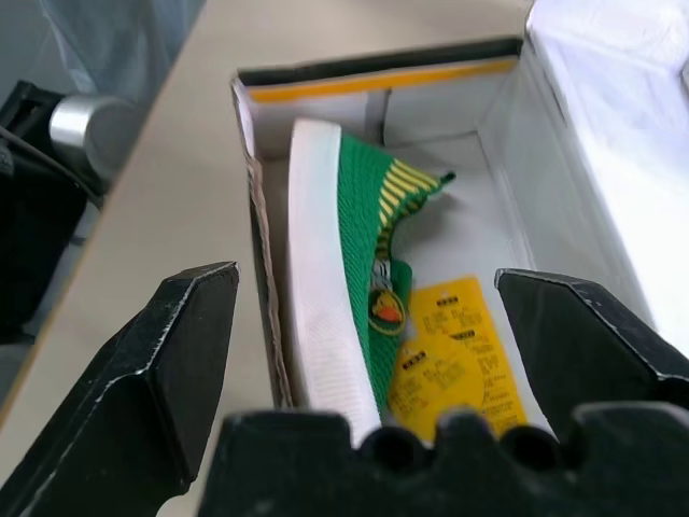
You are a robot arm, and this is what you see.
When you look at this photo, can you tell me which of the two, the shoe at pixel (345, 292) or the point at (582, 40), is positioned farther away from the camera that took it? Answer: the point at (582, 40)
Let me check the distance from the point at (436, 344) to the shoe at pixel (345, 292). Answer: 7.7 cm
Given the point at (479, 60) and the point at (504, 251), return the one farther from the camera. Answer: the point at (504, 251)
